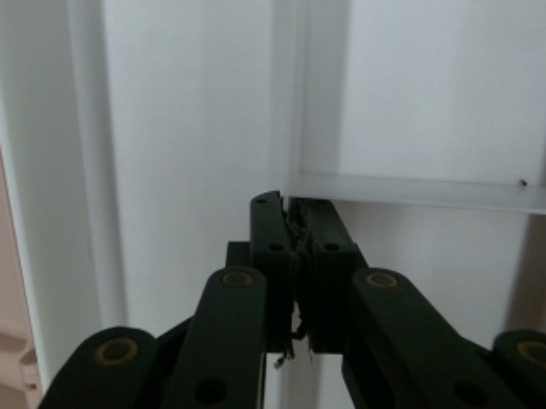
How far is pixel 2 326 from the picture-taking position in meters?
0.168

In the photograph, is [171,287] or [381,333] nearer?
[381,333]

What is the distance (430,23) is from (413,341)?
0.102m

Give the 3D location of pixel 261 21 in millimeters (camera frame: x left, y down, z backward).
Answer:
(3, -56, -114)

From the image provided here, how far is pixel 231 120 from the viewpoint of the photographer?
12.8 centimetres

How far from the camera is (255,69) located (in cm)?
11.9

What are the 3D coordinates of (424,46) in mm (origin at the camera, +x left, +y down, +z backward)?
(-48, -50, -118)

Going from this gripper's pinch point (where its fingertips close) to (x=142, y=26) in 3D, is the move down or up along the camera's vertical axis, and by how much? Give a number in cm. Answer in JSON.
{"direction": "up", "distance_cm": 8.9}

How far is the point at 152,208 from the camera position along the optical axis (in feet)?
0.498

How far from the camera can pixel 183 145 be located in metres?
0.138

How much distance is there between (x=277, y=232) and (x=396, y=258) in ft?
0.209

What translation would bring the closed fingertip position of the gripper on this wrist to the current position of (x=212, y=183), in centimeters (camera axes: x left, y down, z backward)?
(2.8, -1.6, -2.8)

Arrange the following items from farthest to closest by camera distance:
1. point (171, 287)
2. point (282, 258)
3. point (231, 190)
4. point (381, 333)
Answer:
point (171, 287)
point (231, 190)
point (282, 258)
point (381, 333)

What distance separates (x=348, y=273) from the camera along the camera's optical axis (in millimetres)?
76

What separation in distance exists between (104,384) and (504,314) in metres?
0.130

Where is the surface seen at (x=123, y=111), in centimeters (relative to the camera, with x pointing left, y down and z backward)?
(7.2, -4.5, -17.5)

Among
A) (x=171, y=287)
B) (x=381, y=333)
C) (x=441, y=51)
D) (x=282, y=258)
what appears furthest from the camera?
(x=171, y=287)

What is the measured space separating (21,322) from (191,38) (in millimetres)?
148

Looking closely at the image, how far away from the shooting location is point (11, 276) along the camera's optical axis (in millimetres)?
161

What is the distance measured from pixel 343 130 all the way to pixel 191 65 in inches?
2.23

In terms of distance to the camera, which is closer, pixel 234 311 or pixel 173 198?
pixel 234 311

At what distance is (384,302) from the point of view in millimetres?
63

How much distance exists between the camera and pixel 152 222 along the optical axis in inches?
6.06

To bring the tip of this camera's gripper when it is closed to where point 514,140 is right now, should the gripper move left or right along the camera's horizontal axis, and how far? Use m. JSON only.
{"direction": "right", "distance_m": 0.075}

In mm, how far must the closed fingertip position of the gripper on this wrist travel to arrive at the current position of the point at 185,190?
53

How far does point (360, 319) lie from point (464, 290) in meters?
0.082
